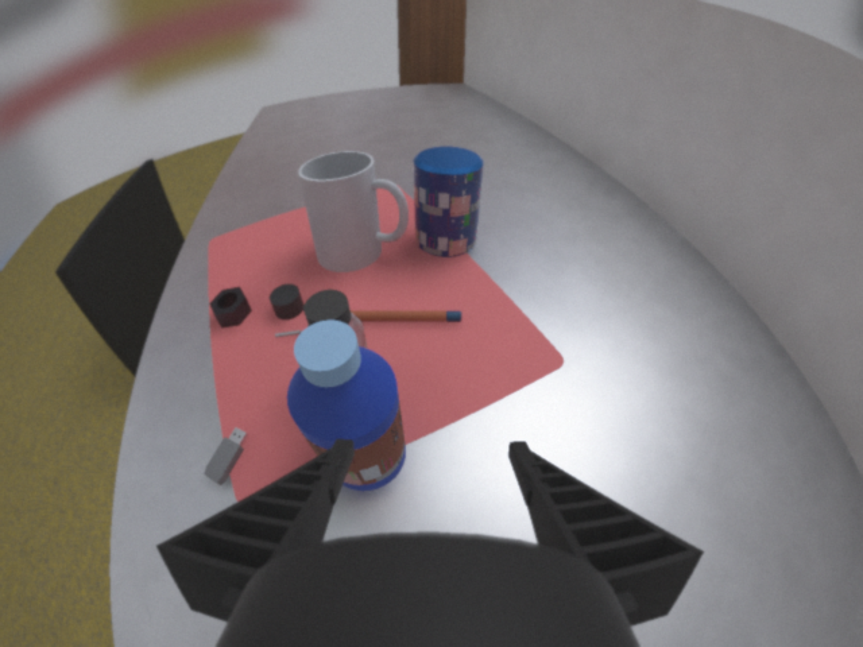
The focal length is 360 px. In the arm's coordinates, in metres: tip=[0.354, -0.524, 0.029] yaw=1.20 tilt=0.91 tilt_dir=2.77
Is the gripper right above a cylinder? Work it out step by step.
Cylinder: pixel (286, 301)
Where the gripper would land if lowered straight down: (430, 514)
Offset right in the picture ≈ -0.142 m
Offset up in the picture ≈ 0.183 m
Picture right, in the arm's axes = (cos(yaw), sin(yaw)) = (cos(1.20), sin(1.20)) = (0.362, 0.932)
Picture up, in the arm's axes = (-sin(yaw), cos(yaw)) = (-0.932, 0.362)
Move = offset right · picture right + offset up · picture up = -0.142 · (0.362, 0.932) + 0.183 · (-0.932, 0.362) = (-0.222, -0.066) m
Goal = tip + move = (0.354, -0.524) + (-0.222, -0.066) = (0.132, -0.590) m
Length of the move = √((-0.222)² + (-0.066)²) = 0.232 m
Lined up (within 0.02 m)? 0.232 ≥ 0.02, so no
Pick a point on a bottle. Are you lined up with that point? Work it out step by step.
Bottle: pixel (348, 403)
Where the gripper would land if lowered straight down: (430, 514)
Offset right in the picture ≈ -0.040 m
Offset up in the picture ≈ 0.028 m
Picture right, in the arm's axes = (cos(yaw), sin(yaw)) = (cos(1.20), sin(1.20)) = (0.362, 0.932)
Picture up, in the arm's axes = (-sin(yaw), cos(yaw)) = (-0.932, 0.362)
Move = offset right · picture right + offset up · picture up = -0.040 · (0.362, 0.932) + 0.028 · (-0.932, 0.362) = (-0.041, -0.027) m
Goal = tip + move = (0.354, -0.524) + (-0.041, -0.027) = (0.313, -0.551) m
Length of the move = √((-0.041)² + (-0.027)²) = 0.049 m
Lined up (within 0.02 m)? 0.049 ≥ 0.02, so no
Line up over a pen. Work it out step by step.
Pen: pixel (407, 316)
Where the gripper would land if lowered straight down: (430, 514)
Offset right in the picture ≈ -0.024 m
Offset up in the picture ≈ 0.176 m
Picture right, in the arm's axes = (cos(yaw), sin(yaw)) = (cos(1.20), sin(1.20)) = (0.362, 0.932)
Picture up, in the arm's axes = (-sin(yaw), cos(yaw)) = (-0.932, 0.362)
Move = offset right · picture right + offset up · picture up = -0.024 · (0.362, 0.932) + 0.176 · (-0.932, 0.362) = (-0.173, 0.041) m
Goal = tip + move = (0.354, -0.524) + (-0.173, 0.041) = (0.181, -0.483) m
Length of the move = √((-0.173)² + 0.041²) = 0.178 m
Already lined up (within 0.02 m)? 0.178 ≥ 0.02, so no
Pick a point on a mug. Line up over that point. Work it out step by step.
Mug: pixel (347, 209)
Where the gripper would land if lowered straight down: (430, 514)
Offset right in the picture ≈ -0.086 m
Offset up in the picture ≈ 0.253 m
Picture right, in the arm's axes = (cos(yaw), sin(yaw)) = (cos(1.20), sin(1.20)) = (0.362, 0.932)
Picture up, in the arm's axes = (-sin(yaw), cos(yaw)) = (-0.932, 0.362)
Move = offset right · picture right + offset up · picture up = -0.086 · (0.362, 0.932) + 0.253 · (-0.932, 0.362) = (-0.267, 0.011) m
Goal = tip + move = (0.354, -0.524) + (-0.267, 0.011) = (0.087, -0.513) m
Length of the move = √((-0.267)² + 0.011²) = 0.267 m
Already lined up (within 0.02 m)? 0.267 ≥ 0.02, so no
